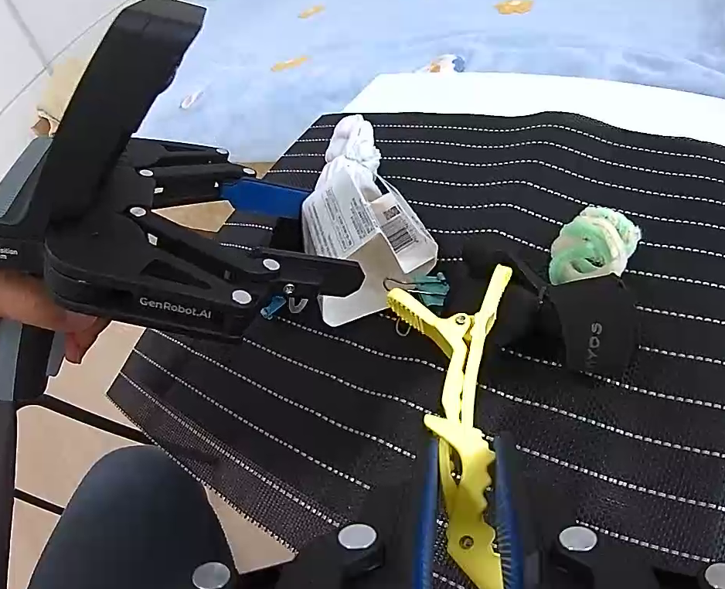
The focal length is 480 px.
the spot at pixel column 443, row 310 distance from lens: 20.6 centimeters
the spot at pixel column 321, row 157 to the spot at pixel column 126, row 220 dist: 22.1 centimeters
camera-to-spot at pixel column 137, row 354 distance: 31.8 centimeters
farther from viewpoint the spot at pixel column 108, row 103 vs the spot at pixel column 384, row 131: the spot at pixel column 384, row 131
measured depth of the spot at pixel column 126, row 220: 17.2 centimeters
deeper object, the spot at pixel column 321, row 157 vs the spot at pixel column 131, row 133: the spot at pixel column 321, row 157
